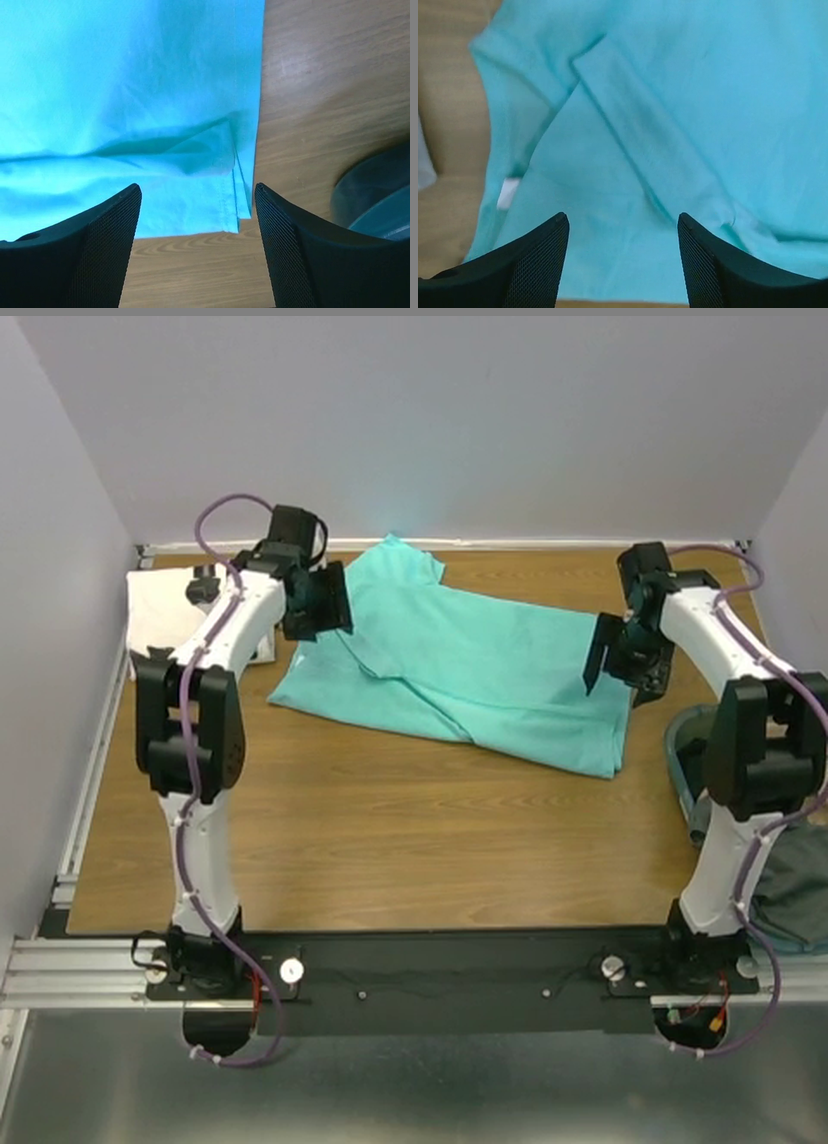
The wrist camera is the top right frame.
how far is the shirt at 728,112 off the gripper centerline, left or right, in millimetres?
right: 83 millimetres

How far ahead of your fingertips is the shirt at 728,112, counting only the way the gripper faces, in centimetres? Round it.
11 centimetres

